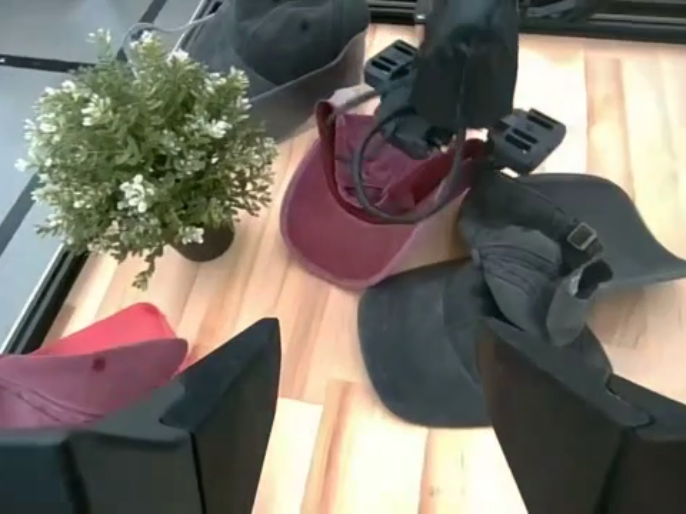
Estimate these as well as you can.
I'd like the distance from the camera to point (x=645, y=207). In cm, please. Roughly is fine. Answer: 49 cm
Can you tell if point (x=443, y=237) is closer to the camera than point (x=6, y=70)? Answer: yes
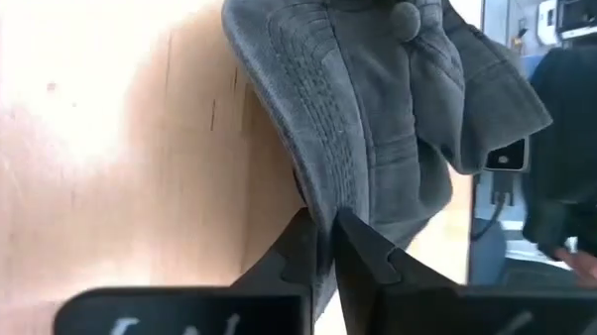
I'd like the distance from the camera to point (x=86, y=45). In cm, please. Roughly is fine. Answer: 11 cm
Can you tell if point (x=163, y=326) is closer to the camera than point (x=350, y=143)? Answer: yes
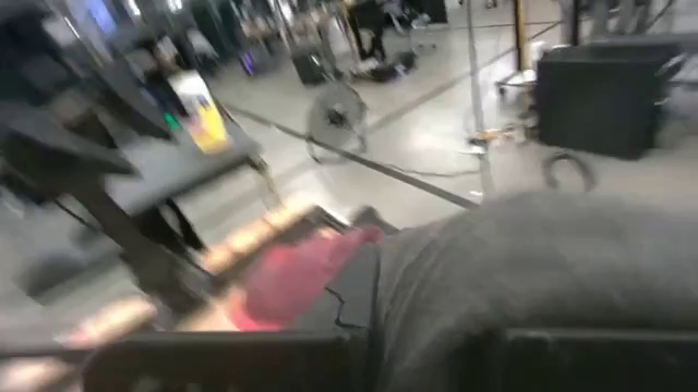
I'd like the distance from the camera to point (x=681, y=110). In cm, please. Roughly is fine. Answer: 207 cm
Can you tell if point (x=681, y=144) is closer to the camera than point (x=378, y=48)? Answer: yes
